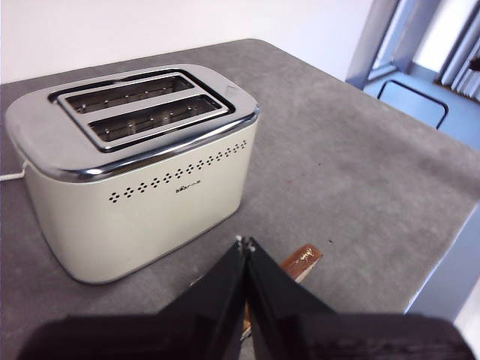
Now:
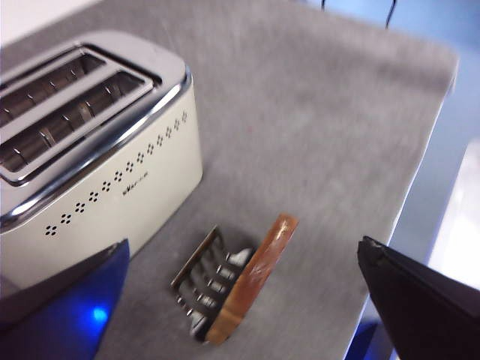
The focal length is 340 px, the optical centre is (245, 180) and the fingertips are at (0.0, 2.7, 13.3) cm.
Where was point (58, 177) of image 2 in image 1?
[136, 155]
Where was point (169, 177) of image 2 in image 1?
[214, 193]
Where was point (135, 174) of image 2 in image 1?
[191, 177]
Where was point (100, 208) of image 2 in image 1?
[156, 196]
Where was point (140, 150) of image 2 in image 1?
[202, 158]
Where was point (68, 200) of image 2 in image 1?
[136, 177]
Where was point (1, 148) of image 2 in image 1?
[95, 125]
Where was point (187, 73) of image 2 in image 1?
[255, 112]
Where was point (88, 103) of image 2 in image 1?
[170, 113]
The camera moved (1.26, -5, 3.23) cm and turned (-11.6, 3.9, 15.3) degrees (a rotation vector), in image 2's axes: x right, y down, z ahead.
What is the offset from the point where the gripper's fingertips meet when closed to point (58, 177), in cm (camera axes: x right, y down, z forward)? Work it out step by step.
Same point in image 1: (136, 155)
Lens distortion: small
Corrected for the turn = (136, 155) rotated by (11.6, -3.9, -15.3) degrees = (94, 118)
Shift in y = 118 - 177 = -59 px
Pixels from centre = 118 - 180 = -62 px
Depth = (focal length * move down - pixels from centre * move ahead) / shift = (340 * (-5) - (-62) * 3.23) / (-59) = (-1700 - (-200.26)) / (-59) = -1499.74 / (-59) = 25.4 cm
Right of the camera = (x - centre x) * depth / focal length = (58 - 245) * 25.4 / 340 = -14.0 cm
Down from the camera = (y - centre y) * depth / focal length = (177 - 180) * 25.4 / 340 = -0.2 cm
Offset = (right, down, depth) - fingertips = (-14.0, -0.2, 25.4) - (0.0, 2.7, 13.3) = (-14.0, -2.9, 12.1) cm
Would closing now pinch that exact spot? no
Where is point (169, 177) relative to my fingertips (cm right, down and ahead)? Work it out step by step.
Same point in image 1: (214, 193)
Lens distortion: small
Corrected for the turn = (214, 193) rotated by (11.6, -3.9, -15.3) degrees = (186, 135)
Shift in y = 135 - 177 = -42 px
Pixels from centre = 135 - 180 = -45 px
Depth = (focal length * move down - pixels from centre * move ahead) / shift = (340 * (-5) - (-45) * 3.23) / (-42) = (-1700 - (-145.35)) / (-42) = -1554.65 / (-42) = 37.0 cm
Right of the camera = (x - centre x) * depth / focal length = (169 - 245) * 37.0 / 340 = -8.3 cm
Down from the camera = (y - centre y) * depth / focal length = (177 - 180) * 37.0 / 340 = -0.3 cm
Offset = (right, down, depth) - fingertips = (-8.3, -0.3, 37.0) - (0.0, 2.7, 13.3) = (-8.3, -3.0, 23.7) cm
Would closing now pinch that exact spot? no
